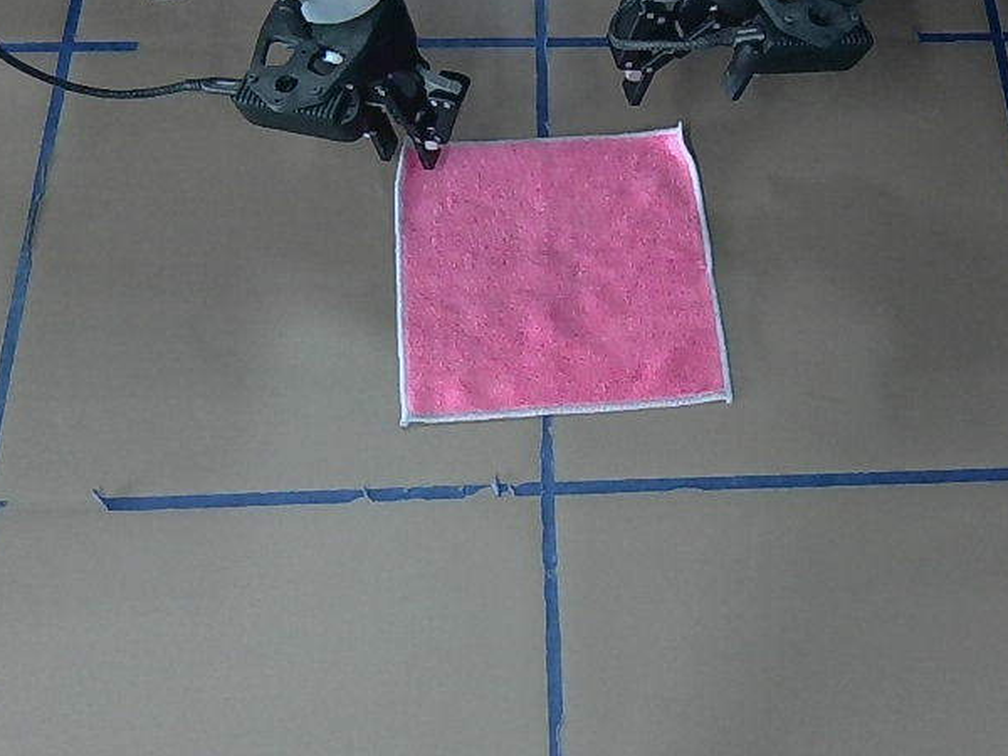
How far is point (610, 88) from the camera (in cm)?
97.7
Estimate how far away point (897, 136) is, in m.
0.974
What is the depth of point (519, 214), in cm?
92.4
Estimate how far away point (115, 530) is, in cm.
81.0
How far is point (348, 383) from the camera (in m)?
0.858
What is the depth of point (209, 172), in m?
0.929
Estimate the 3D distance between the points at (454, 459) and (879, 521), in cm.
31.1
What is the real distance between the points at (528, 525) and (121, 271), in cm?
37.3
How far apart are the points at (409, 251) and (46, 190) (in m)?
0.294
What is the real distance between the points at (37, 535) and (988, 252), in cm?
74.0
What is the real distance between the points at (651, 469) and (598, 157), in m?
0.268
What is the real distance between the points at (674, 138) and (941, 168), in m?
0.224
